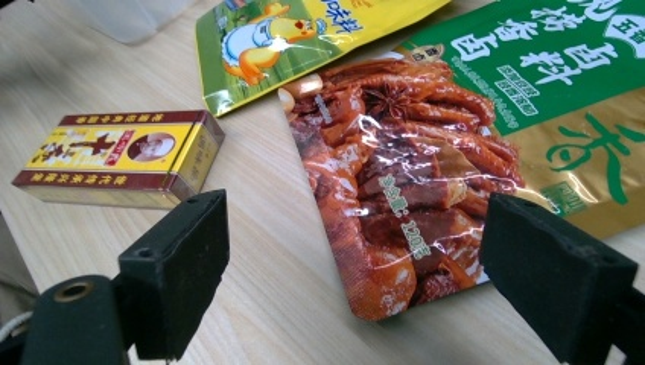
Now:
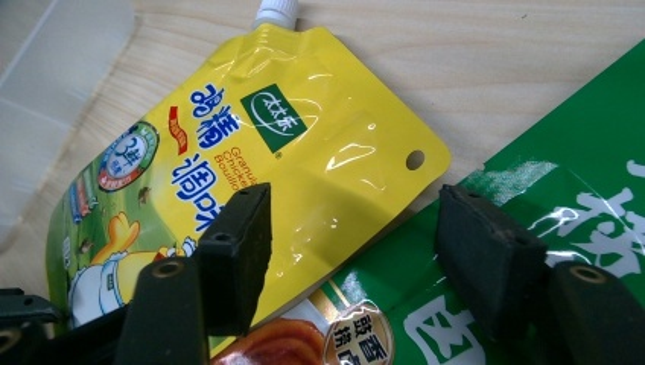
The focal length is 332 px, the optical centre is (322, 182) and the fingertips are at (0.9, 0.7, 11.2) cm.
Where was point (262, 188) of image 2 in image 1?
out of view
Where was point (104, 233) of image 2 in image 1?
[260, 10]
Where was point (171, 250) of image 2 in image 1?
[307, 21]
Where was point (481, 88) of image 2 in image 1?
out of view
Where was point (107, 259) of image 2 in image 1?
[261, 20]
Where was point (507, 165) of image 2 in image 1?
out of view
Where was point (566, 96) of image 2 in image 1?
out of view
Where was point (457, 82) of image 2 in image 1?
out of view
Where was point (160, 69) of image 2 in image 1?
out of view
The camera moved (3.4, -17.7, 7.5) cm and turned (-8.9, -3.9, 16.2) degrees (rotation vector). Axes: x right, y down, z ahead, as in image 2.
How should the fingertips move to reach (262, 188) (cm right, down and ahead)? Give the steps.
In image 1: out of view, so can't triangulate
Depth ≈ 9.6 cm
Right of the camera = (x − centre x) × depth / focal length = (262 − 322) × 9.6 / 332 = -1.7 cm
Down from the camera = (y − centre y) × depth / focal length = (188 − 182) × 9.6 / 332 = 0.2 cm
From the fingertips = (right, down, depth) − fingertips = (-1.7, 0.2, 9.6) − (0.9, 0.7, 11.2) = (-2.6, -0.5, -1.6) cm
Would closing now pinch that exact spot? maybe
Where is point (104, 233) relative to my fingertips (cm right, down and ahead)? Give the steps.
In image 1: (260, 10)
Lens distortion: small
Without the rotation = (260, 10) rotated by (8.9, 3.9, -16.2) degrees = (222, -34)
Shift in y = -34 − 233 = -267 px
Pixels from centre = -34 − 182 = -216 px
Depth = (focal length × move down − pixels from centre × move ahead) / shift = (332 × (-17.7) − (-216) × 7.5) / (-267) = (-5876.4 − (-1620)) / (-267) = -4256.4 / (-267) = 15.9 cm
Right of the camera = (x − centre x) × depth / focal length = (104 − 322) × 15.9 / 332 = -10.4 cm
Down from the camera = (y − centre y) × depth / focal length = (233 − 182) × 15.9 / 332 = 2.4 cm
From the fingertips = (right, down, depth) − fingertips = (-10.4, 2.4, 15.9) − (0.9, 0.7, 11.2) = (-11.3, 1.7, 4.7) cm
Would closing now pinch that exact spot? no
